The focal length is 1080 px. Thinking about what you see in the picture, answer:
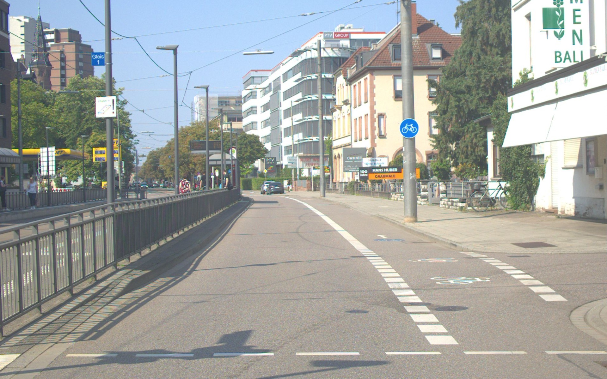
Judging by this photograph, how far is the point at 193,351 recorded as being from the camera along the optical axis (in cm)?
942

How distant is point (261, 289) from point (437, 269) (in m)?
3.48

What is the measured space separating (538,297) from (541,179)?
23723 millimetres

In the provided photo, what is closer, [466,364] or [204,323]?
[466,364]

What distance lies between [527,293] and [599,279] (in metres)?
1.78

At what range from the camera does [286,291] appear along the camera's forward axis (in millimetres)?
13952

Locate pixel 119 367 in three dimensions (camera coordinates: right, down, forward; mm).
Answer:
(-1444, 1438, 8621)

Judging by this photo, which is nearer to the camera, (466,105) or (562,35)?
(562,35)

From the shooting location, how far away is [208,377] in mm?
8175

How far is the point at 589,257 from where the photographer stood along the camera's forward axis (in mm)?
18728

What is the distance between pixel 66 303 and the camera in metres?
12.2

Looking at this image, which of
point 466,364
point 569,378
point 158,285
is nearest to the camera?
point 569,378

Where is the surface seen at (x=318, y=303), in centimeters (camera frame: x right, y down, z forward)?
(19, 137, 1271)

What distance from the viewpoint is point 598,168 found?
29970mm

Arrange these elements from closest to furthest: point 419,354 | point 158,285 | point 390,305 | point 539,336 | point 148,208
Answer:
1. point 419,354
2. point 539,336
3. point 390,305
4. point 158,285
5. point 148,208

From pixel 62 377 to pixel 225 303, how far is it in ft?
14.9

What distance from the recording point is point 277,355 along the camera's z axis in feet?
30.1

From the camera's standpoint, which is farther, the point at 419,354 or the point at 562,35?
the point at 562,35

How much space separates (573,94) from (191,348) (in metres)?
16.5

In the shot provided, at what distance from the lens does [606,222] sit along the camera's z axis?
90.9 feet

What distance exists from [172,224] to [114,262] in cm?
703

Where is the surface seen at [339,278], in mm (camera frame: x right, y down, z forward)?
(534, 1322, 15464)

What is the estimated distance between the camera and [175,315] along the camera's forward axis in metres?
11.7
